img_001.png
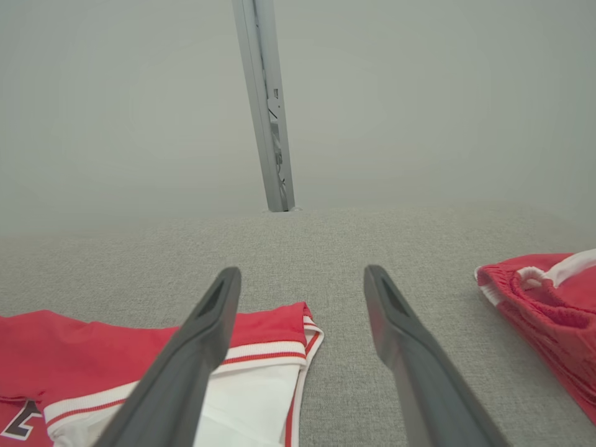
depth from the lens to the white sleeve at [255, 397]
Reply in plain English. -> Measured from the camera, the white sleeve at [255, 397] is 17.2 cm away.
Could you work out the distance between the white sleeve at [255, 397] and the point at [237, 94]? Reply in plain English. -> The distance from the white sleeve at [255, 397] to the point at [237, 94] is 65.5 cm.
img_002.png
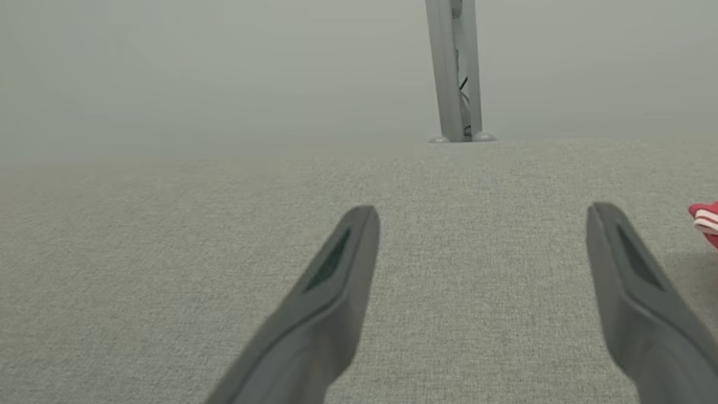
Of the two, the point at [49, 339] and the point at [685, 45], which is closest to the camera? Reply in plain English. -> The point at [49, 339] and the point at [685, 45] differ in depth, and the closer of them is the point at [49, 339].
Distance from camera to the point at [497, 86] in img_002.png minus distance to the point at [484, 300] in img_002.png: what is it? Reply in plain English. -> The additional distance from the camera to the point at [497, 86] in img_002.png, beyond the point at [484, 300] in img_002.png, is 48.9 cm.
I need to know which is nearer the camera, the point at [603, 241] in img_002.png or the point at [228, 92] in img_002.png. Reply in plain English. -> Depth-wise, of the point at [603, 241] in img_002.png and the point at [228, 92] in img_002.png, the nearer is the point at [603, 241] in img_002.png.
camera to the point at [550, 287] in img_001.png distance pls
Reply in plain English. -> The scene depth at the point at [550, 287] in img_001.png is 20.2 cm.
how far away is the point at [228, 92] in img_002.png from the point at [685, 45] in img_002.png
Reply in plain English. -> A string stretched from the point at [685, 45] in img_002.png to the point at [228, 92] in img_002.png would measure 72.6 cm.
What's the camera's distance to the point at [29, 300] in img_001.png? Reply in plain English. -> In camera coordinates, the point at [29, 300] in img_001.png has a depth of 30.3 cm.
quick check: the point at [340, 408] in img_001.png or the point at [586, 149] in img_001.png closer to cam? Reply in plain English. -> For the point at [340, 408] in img_001.png versus the point at [586, 149] in img_001.png, closer to the camera is the point at [340, 408] in img_001.png.
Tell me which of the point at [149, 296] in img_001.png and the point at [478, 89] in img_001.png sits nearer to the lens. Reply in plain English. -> Out of the point at [149, 296] in img_001.png and the point at [478, 89] in img_001.png, closest to the camera is the point at [149, 296] in img_001.png.
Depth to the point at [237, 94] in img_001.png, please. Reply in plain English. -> The point at [237, 94] in img_001.png lies at roughly 69.0 cm from the camera.
